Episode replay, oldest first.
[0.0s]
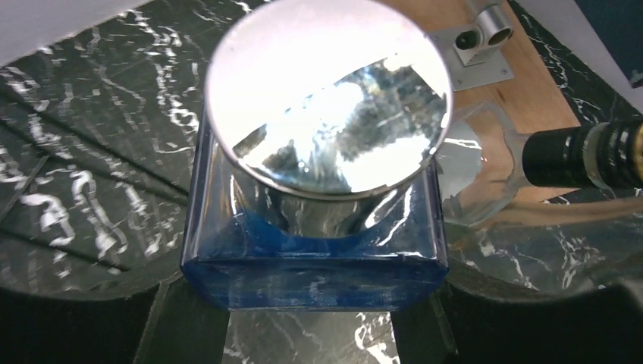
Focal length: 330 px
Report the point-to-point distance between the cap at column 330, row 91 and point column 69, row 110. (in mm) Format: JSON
{"result_mm": 429}
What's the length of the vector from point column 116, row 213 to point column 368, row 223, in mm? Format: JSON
{"result_mm": 352}
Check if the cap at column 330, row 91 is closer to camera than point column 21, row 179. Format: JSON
{"result": true}
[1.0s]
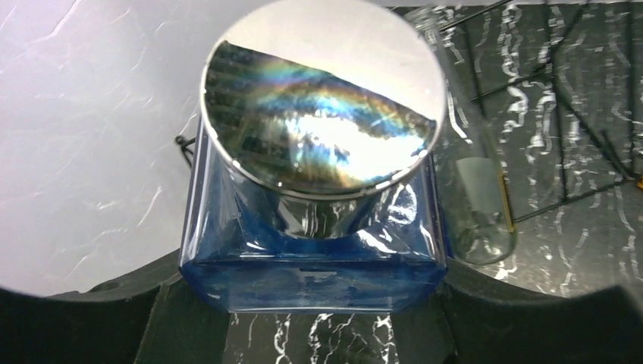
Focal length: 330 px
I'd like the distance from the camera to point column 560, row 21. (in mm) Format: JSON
{"result_mm": 521}
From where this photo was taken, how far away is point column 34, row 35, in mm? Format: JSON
{"result_mm": 276}
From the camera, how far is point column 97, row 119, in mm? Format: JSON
{"result_mm": 341}
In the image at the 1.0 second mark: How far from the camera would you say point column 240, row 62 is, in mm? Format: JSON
{"result_mm": 74}
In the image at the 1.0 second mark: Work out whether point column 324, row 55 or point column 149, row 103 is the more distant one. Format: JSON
{"result": "point column 149, row 103"}
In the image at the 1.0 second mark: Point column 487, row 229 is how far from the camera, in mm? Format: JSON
{"result_mm": 435}
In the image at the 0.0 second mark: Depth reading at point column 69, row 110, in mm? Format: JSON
{"result_mm": 373}
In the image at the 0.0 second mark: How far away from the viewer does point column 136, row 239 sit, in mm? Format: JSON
{"result_mm": 339}
